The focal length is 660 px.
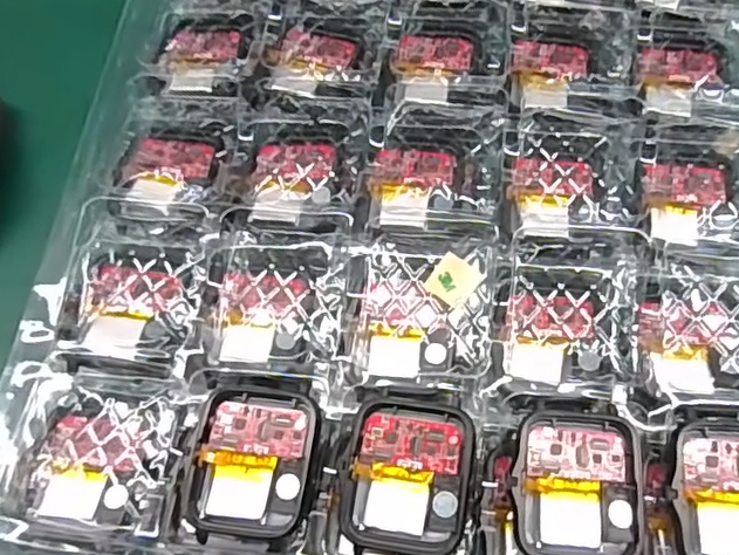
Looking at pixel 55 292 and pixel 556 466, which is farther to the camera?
pixel 55 292

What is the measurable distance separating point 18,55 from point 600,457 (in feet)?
1.19

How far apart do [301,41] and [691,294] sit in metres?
0.18

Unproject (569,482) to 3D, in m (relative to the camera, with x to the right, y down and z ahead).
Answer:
(0.061, 0.062, 0.193)

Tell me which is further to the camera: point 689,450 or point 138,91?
point 138,91

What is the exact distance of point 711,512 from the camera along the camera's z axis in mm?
182

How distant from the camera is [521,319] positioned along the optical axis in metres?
0.22

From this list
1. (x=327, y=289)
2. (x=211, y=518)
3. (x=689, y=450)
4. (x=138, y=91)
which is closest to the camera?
(x=689, y=450)

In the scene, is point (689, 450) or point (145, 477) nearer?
point (689, 450)

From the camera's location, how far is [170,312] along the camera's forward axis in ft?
0.78

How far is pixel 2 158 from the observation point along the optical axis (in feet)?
0.98

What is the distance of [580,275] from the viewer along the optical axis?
216 mm

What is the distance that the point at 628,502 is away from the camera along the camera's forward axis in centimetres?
18.6

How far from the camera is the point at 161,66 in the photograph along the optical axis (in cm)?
28.0

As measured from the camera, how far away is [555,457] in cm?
19.3

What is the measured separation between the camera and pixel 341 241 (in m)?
0.24

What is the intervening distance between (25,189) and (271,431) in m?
0.17

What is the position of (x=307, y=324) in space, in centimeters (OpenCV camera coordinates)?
(-2.0, 1.6, 22.7)

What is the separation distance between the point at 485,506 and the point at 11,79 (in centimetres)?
32.7

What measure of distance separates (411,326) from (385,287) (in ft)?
0.05

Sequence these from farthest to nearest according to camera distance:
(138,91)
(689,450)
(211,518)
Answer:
(138,91)
(211,518)
(689,450)

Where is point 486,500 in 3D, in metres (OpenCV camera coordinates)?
(0.037, 0.069, 0.200)

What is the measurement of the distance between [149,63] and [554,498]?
224 millimetres
